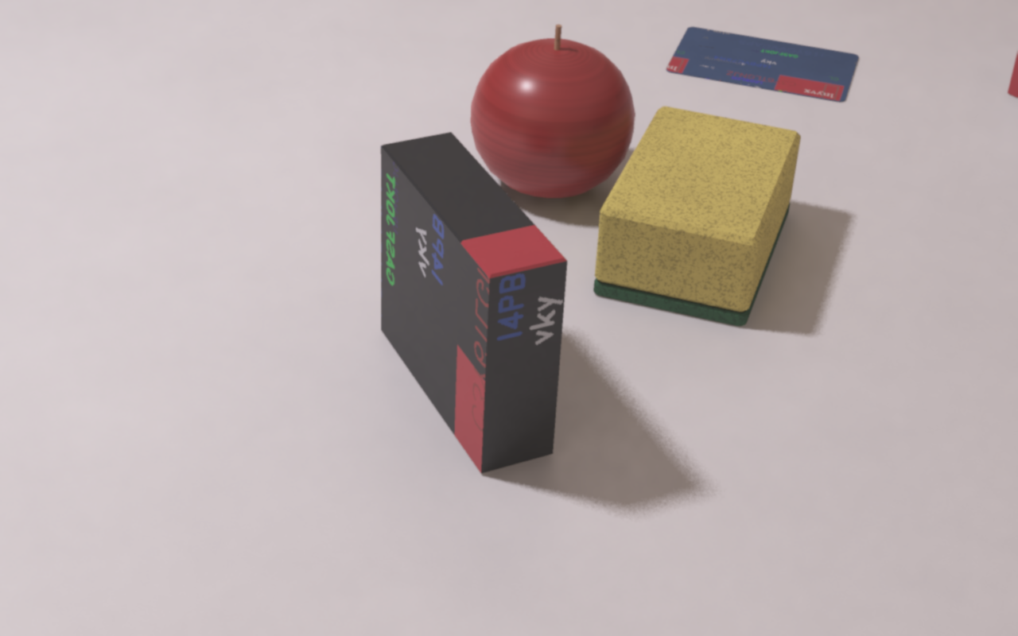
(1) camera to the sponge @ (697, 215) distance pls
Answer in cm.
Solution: 60.3 cm.
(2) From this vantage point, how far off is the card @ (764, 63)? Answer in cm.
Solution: 79.6 cm.
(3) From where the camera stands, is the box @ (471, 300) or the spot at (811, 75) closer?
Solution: The box @ (471, 300).
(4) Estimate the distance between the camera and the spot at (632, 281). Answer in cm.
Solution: 61.6 cm.
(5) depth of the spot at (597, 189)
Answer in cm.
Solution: 69.2 cm.
